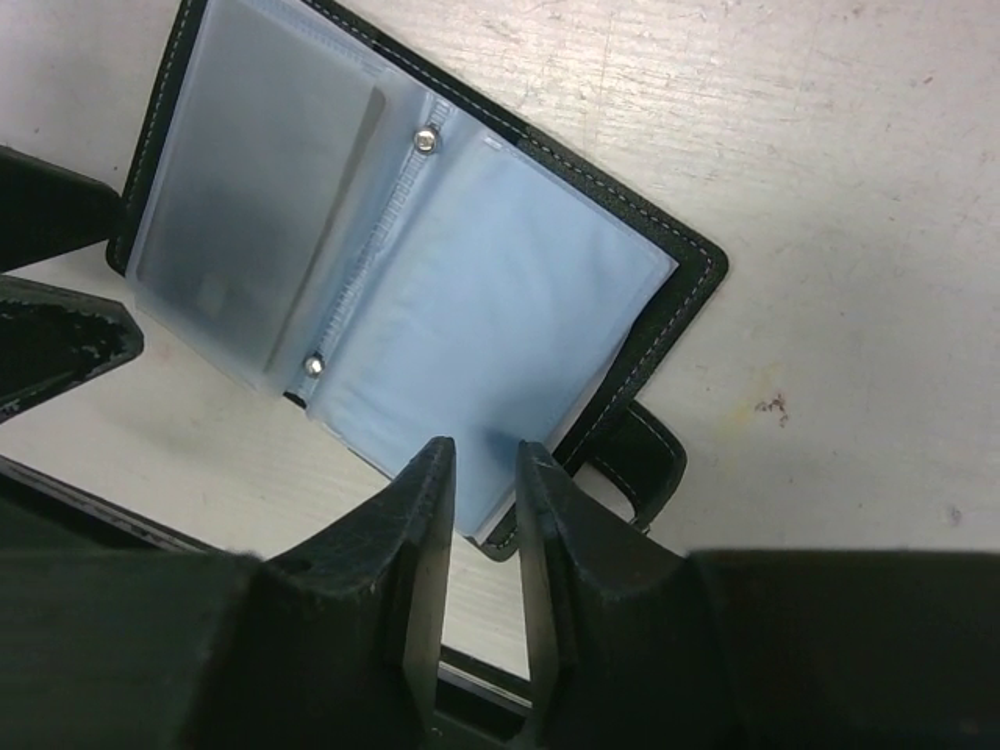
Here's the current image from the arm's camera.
### the depth at the card holder located at (386, 253)?
159 millimeters

### can u tell if the card holder located at (386, 253) is left or right of gripper
left

